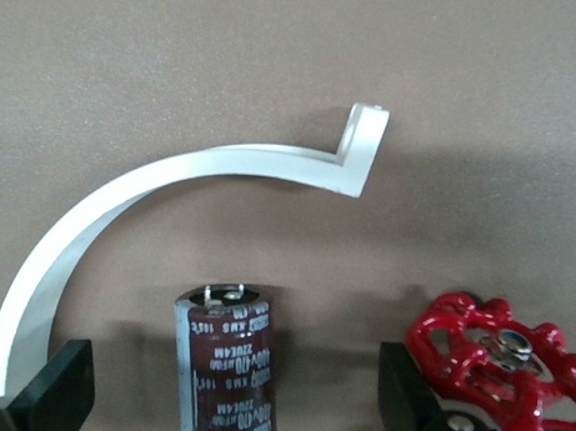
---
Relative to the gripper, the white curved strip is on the left.
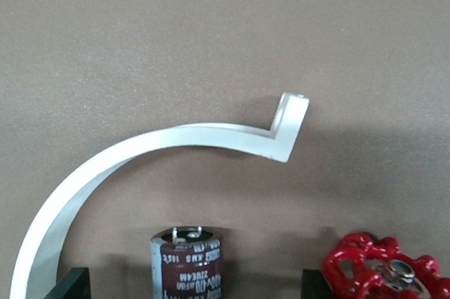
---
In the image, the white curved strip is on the left.
